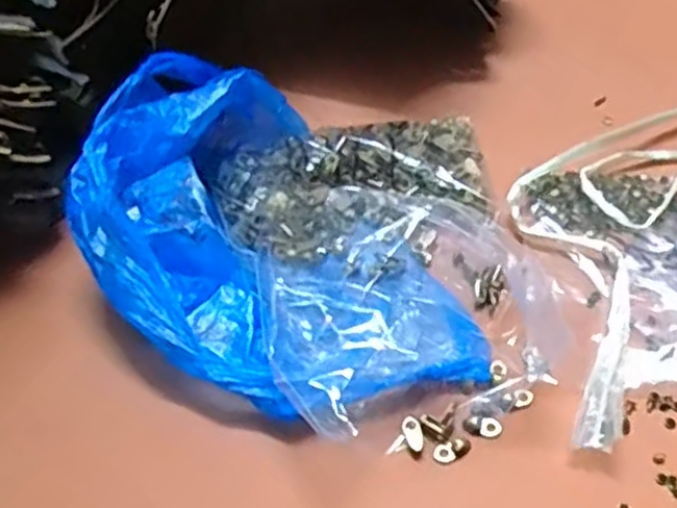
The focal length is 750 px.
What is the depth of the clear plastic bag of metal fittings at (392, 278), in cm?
41.2
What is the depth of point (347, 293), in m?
0.36
